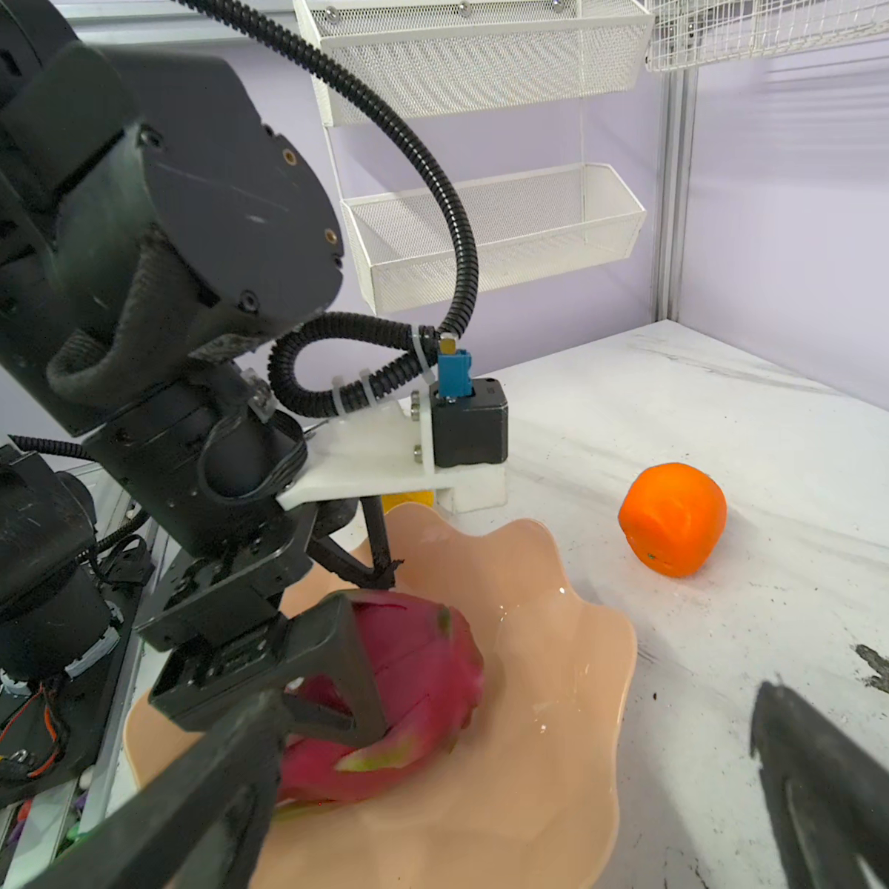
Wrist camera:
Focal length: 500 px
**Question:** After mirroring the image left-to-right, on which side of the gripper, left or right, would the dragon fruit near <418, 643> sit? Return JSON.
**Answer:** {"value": "right"}

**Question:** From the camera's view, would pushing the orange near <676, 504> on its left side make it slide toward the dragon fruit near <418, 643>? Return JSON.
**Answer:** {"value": "no"}

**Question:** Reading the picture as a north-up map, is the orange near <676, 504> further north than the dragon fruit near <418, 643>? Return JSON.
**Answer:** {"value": "yes"}

